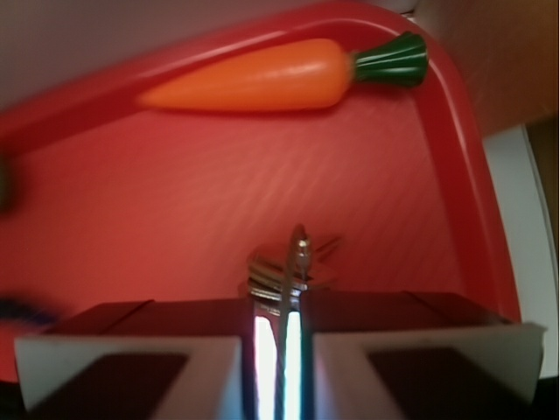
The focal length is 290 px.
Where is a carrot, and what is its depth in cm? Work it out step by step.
Position in the image: (304, 74)
Opposite edges: (160, 85), (426, 65)
Span in pixels = √((426 − 160)² + (85 − 65)²) = 267 px
True span ≈ 11.0 cm
Distance = focal length × true span / span in pixels = 290 × 11.0 / 267 = 11.9 cm
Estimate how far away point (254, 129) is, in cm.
13.7
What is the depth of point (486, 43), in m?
0.099
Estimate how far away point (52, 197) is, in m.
0.142
